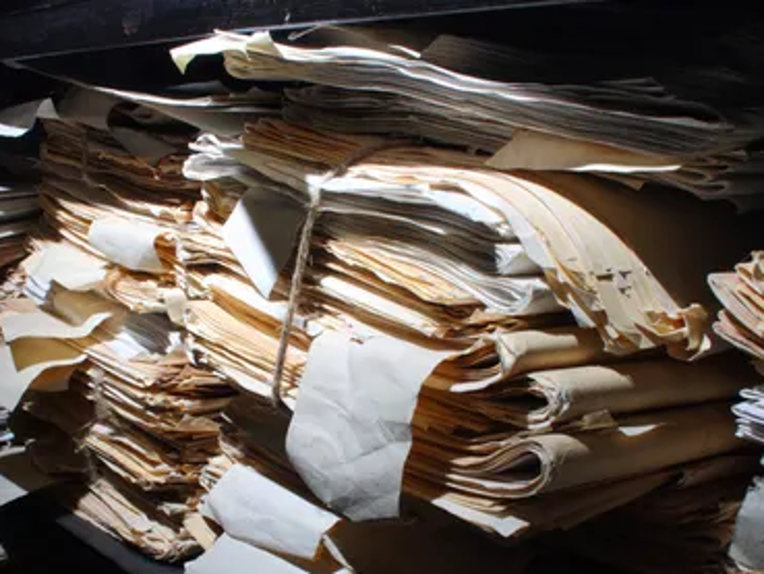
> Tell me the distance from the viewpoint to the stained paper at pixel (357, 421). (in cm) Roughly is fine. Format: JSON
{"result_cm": 52}
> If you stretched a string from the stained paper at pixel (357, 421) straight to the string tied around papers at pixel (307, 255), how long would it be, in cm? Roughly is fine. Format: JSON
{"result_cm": 11}
